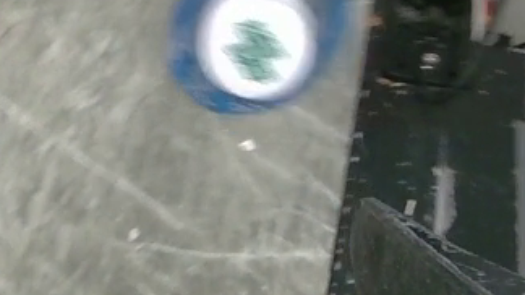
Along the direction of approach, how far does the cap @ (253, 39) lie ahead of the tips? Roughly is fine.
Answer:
approx. 5 centimeters
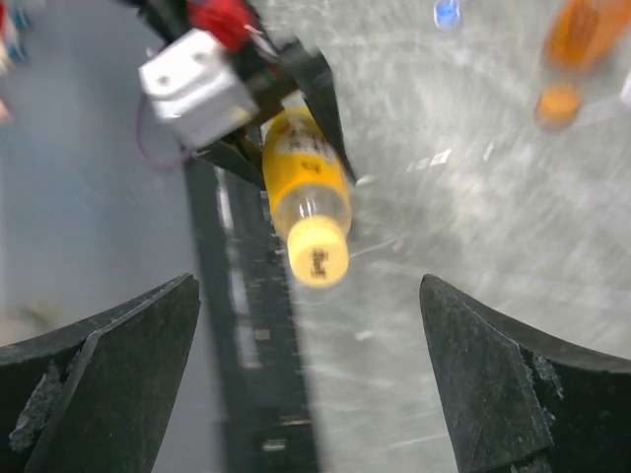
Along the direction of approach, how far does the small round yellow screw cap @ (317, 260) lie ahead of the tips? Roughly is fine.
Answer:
approx. 3 centimeters
